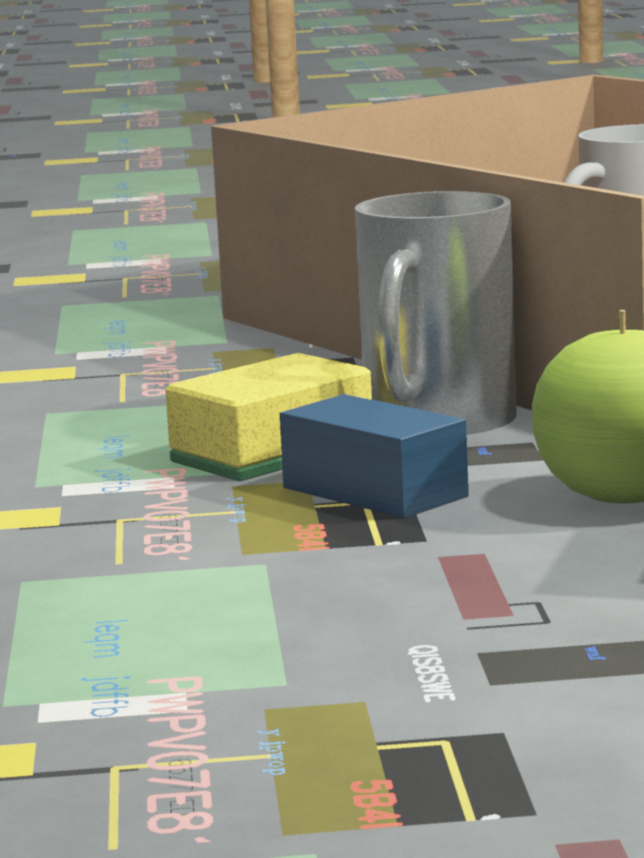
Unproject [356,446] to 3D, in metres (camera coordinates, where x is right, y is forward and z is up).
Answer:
(0.016, 1.043, -0.008)

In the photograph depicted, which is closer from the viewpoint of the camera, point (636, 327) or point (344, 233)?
point (636, 327)

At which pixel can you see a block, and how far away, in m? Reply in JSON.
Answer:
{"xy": [375, 455], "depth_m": 1.036}

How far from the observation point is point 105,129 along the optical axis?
2353 mm

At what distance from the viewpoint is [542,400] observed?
1021 mm

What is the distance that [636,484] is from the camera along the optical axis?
1.008m

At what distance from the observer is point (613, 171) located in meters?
1.408

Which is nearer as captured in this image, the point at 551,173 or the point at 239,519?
the point at 239,519

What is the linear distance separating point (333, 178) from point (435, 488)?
0.327 metres

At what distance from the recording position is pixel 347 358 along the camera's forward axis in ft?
4.376

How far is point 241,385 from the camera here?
3.682 feet

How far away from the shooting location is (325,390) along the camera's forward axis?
44.31 inches

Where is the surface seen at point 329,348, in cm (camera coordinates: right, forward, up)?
(0.5, 135.5, 4.7)

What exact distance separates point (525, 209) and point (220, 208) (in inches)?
12.11

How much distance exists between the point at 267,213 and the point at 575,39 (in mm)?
1657

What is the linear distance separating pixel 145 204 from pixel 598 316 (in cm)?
80.9

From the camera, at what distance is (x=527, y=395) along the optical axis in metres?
1.201

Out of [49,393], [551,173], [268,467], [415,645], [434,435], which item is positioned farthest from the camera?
[551,173]

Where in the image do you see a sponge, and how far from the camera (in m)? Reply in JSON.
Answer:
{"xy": [248, 410], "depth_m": 1.096}
